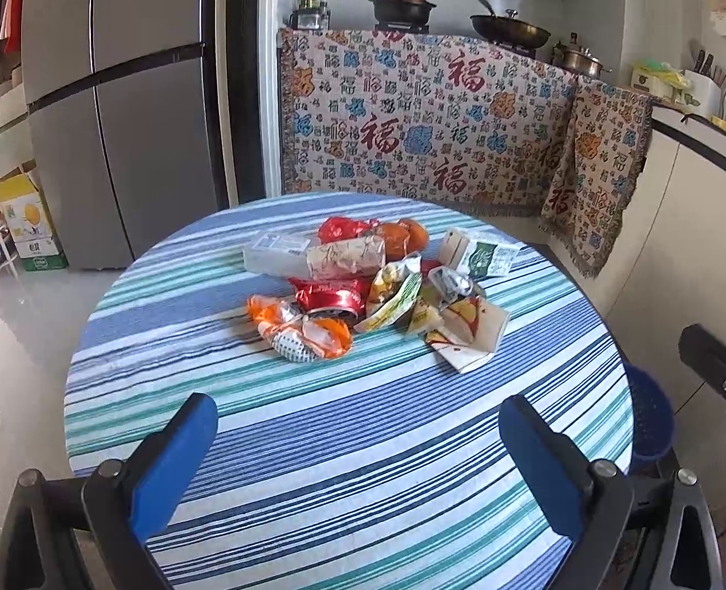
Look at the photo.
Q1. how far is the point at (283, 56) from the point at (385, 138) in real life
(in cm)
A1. The point at (283, 56) lies at a distance from the point at (385, 138) of about 39.6cm.

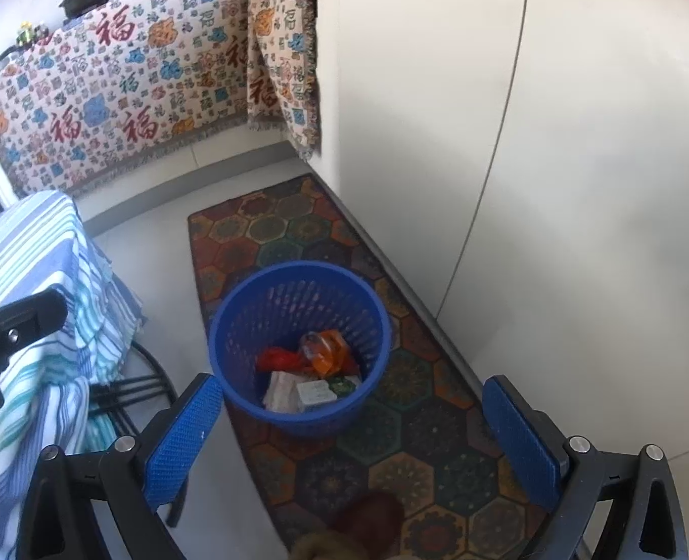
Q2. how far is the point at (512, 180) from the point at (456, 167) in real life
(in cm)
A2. The point at (512, 180) lies at a distance from the point at (456, 167) of about 9.4cm.

